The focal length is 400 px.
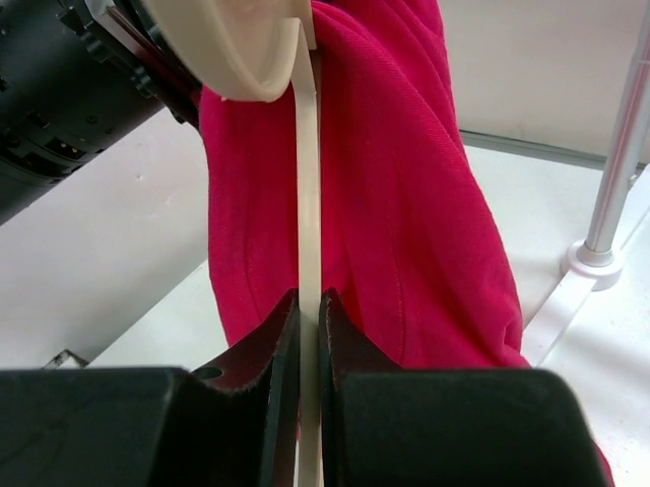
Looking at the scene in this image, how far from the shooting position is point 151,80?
127 millimetres

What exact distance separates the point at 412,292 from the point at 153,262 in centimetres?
63.8

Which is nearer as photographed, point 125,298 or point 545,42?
point 545,42

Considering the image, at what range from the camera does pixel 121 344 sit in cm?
63.2

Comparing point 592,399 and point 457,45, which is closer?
point 592,399

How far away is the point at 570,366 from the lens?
0.40m

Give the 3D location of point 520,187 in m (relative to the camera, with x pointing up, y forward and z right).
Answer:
(0.088, 0.592, 0.287)

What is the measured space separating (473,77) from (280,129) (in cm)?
61.5

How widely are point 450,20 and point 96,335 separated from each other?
0.78 m

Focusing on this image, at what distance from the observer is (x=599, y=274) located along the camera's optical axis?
1.416 ft

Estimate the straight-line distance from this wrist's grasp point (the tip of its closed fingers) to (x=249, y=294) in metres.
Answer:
0.03

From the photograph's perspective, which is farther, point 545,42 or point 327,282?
point 545,42

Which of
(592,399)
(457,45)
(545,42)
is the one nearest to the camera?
(592,399)

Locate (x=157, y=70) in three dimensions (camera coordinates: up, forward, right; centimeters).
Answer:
(5.6, 12.6, -5.4)

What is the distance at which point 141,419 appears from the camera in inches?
1.27

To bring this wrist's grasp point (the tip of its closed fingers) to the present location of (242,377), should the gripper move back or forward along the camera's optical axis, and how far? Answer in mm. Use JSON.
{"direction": "back", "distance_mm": 76}

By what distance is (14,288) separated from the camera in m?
0.57

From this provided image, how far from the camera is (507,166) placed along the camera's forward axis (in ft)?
2.07

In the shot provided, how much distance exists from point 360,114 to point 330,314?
0.07 metres

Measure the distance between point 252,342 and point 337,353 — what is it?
2.1 centimetres

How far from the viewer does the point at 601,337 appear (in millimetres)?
411

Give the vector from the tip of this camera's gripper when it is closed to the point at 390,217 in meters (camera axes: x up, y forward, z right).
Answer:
(0.030, 0.002, 0.029)

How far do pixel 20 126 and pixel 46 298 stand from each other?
1.919 ft

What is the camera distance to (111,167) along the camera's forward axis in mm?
595

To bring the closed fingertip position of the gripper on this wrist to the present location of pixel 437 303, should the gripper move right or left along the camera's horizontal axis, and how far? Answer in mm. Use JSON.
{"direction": "right", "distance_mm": 50}

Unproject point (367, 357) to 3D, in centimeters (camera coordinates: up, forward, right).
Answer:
(-2.4, 8.5, 0.9)

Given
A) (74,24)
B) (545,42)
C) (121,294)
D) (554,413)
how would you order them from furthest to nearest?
(121,294)
(545,42)
(74,24)
(554,413)
